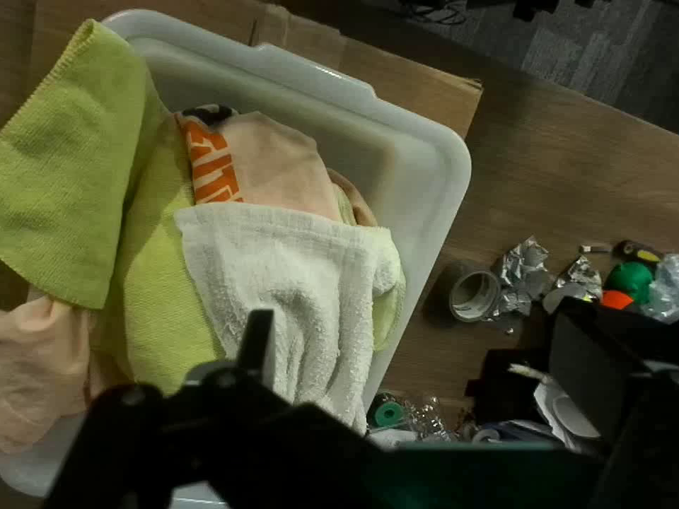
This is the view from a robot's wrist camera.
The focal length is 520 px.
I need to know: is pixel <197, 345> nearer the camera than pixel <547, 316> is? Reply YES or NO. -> YES
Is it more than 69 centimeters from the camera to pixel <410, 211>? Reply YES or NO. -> NO
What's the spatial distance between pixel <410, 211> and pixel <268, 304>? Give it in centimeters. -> 14.0 centimeters
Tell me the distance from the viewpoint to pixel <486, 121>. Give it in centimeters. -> 76.4 centimeters
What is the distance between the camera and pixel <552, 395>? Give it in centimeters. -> 93.6 centimeters
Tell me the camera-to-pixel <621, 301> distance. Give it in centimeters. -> 91.7 centimeters
